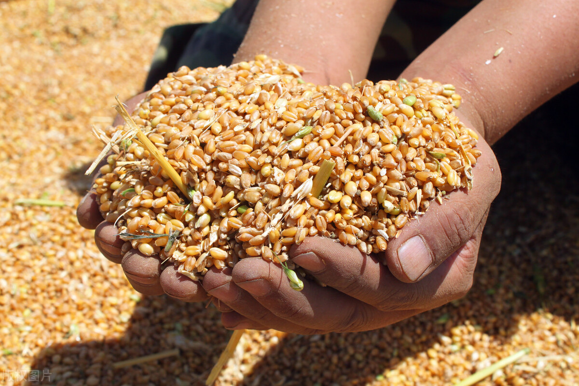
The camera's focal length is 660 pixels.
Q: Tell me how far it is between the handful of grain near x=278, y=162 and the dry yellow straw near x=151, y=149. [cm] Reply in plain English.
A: The actual distance between the handful of grain near x=278, y=162 and the dry yellow straw near x=151, y=149 is close to 5 centimeters.
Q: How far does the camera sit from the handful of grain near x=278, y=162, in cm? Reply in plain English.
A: The handful of grain near x=278, y=162 sits 26 centimeters from the camera.
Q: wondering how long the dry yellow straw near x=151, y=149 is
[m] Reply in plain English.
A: Measured along its longest side, the dry yellow straw near x=151, y=149 is about 0.05 meters.
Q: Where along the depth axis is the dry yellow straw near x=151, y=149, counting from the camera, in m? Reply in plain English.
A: The range from the camera to the dry yellow straw near x=151, y=149 is 0.26 meters.
